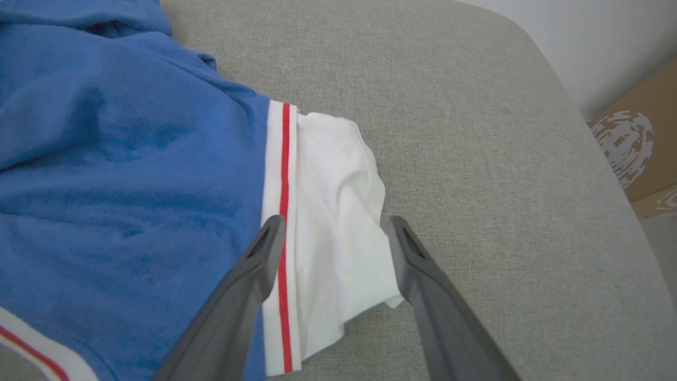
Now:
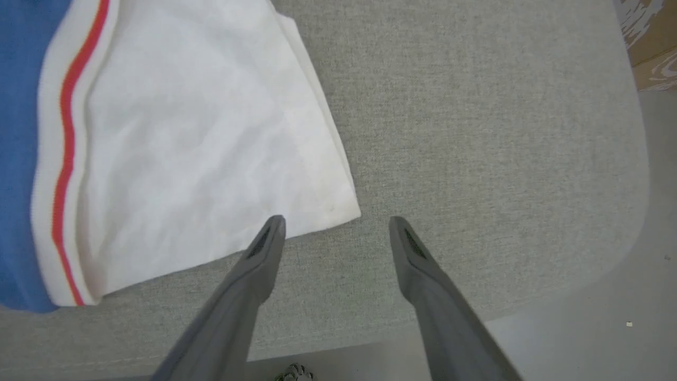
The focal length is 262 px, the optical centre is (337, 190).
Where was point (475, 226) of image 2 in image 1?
[532, 364]
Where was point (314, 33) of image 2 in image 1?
[402, 202]
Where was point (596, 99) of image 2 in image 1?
[613, 252]
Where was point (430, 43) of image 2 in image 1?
[481, 211]
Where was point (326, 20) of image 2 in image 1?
[410, 194]
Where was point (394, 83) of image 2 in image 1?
[459, 240]
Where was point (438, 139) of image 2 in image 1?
[495, 286]
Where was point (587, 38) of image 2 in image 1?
[596, 203]
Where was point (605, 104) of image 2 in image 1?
[622, 256]
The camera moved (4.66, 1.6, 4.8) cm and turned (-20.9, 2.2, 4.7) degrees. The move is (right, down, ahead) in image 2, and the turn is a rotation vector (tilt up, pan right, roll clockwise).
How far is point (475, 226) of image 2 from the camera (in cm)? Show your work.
Same point in image 1: (532, 364)
Lens distortion: too large to triangulate
Depth by eye ≈ 14.2 cm
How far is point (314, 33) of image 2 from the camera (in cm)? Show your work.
Same point in image 1: (402, 202)
Lens distortion: small
Without the rotation = (402, 202) rotated by (20.9, -2.2, -4.7) degrees = (391, 99)
Disparity in x = 391 - 314 = 77 px
Pixels from centre = 391 - 337 = 54 px
Depth = (focal length * move right - pixels from centre * move ahead) / disparity = (262 * 4.66 - 54 * 4.8) / 77 = (1220.92 - 259.2) / 77 = 961.72 / 77 = 12.5 cm
